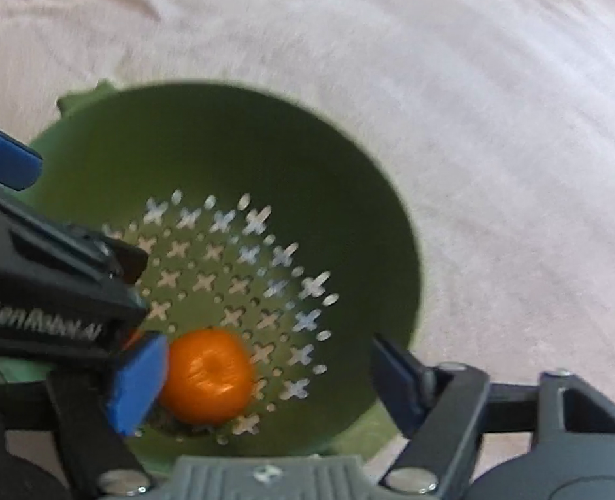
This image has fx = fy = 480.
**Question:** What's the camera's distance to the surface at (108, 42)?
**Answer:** Around 0.380 m.

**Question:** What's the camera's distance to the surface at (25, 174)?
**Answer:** Around 0.171 m.

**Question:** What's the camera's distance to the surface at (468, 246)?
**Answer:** Around 0.343 m.

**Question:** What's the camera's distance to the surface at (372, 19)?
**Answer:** Around 0.513 m.

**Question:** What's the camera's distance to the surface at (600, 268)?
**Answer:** Around 0.369 m.

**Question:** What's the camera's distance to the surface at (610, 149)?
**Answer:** Around 0.496 m.

